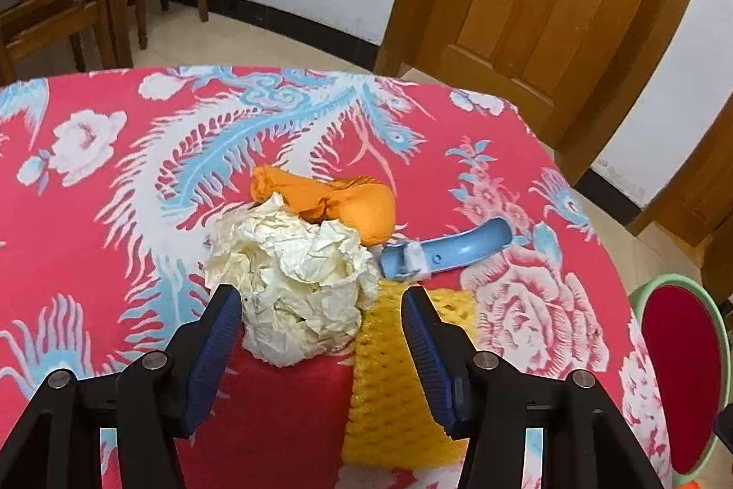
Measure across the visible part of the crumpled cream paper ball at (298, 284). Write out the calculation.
Real size ≈ 6.5 cm
Endpoints: (252, 206), (338, 351)
Size in the image = √((338 - 252)² + (351 - 206)²) = 169 px
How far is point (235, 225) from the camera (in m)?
0.129
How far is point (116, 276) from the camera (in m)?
0.142
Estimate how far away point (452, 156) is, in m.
0.242
